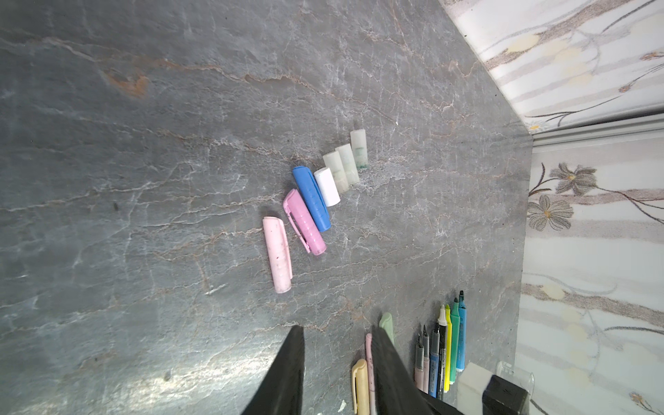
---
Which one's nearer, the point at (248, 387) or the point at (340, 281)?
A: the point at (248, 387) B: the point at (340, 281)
A: the point at (248, 387)
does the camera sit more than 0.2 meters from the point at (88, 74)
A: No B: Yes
A: No
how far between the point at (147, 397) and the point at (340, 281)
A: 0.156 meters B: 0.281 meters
A: 0.156 meters
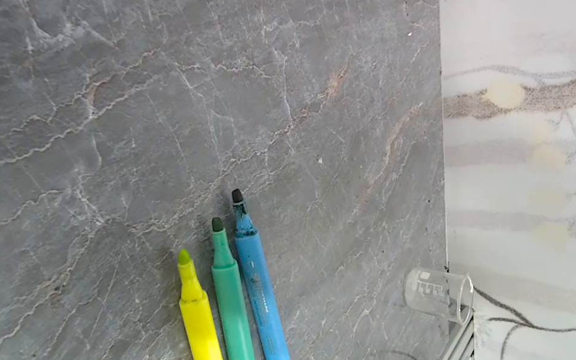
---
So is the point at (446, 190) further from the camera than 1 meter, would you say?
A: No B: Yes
A: No
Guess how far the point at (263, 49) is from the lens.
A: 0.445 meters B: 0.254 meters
B: 0.254 meters
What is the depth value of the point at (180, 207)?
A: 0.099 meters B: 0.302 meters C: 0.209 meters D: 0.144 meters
C: 0.209 meters
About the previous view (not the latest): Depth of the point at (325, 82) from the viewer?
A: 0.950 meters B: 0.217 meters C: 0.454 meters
B: 0.217 meters
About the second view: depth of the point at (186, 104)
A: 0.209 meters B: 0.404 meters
A: 0.209 meters
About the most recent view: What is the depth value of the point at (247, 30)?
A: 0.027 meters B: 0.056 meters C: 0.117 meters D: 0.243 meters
D: 0.243 meters
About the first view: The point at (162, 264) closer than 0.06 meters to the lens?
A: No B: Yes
A: No
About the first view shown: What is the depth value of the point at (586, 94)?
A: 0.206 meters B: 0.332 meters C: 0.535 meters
C: 0.535 meters
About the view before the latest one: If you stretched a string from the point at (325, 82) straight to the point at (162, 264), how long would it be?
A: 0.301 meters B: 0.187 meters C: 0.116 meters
B: 0.187 meters
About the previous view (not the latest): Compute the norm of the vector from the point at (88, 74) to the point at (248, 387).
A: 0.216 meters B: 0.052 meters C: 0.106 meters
A: 0.216 meters
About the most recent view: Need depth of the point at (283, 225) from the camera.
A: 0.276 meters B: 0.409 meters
A: 0.276 meters
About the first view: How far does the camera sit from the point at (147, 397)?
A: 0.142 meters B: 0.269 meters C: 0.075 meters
A: 0.142 meters
